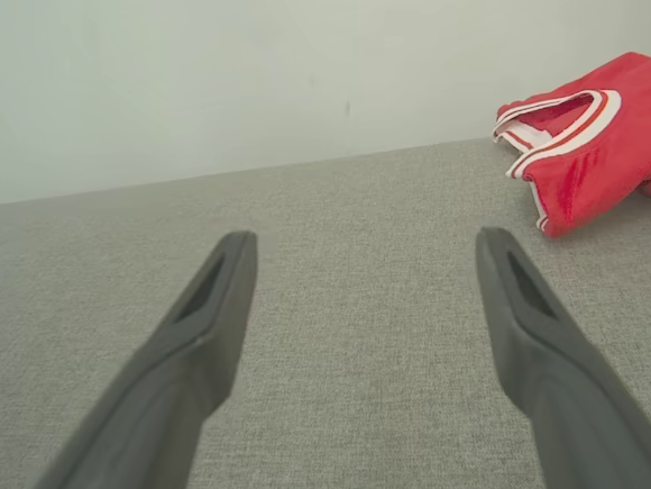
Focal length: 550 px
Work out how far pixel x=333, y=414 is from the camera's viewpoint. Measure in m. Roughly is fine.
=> Depth: 0.23 m.
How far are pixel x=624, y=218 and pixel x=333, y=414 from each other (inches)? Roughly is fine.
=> roughly 8 in
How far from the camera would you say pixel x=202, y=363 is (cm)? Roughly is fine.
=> About 9 cm from the camera.
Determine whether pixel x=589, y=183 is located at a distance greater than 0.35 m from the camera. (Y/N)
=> N
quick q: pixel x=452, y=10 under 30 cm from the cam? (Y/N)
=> N
